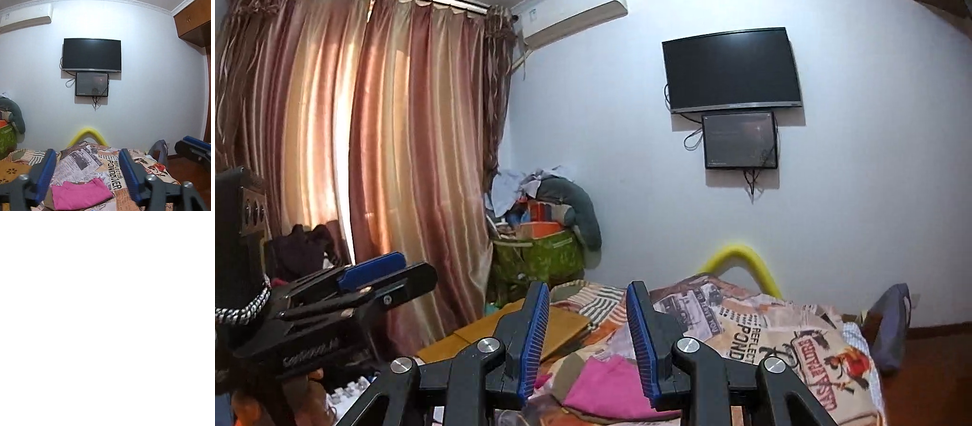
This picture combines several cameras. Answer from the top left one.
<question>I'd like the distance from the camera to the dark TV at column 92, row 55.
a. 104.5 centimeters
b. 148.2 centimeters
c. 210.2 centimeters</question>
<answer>b</answer>
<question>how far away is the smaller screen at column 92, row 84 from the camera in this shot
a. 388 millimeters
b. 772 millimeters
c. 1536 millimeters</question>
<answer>c</answer>
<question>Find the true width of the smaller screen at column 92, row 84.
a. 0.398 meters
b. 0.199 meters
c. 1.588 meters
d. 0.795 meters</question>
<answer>a</answer>
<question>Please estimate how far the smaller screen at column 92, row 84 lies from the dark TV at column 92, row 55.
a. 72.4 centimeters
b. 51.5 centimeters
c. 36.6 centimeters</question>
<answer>c</answer>
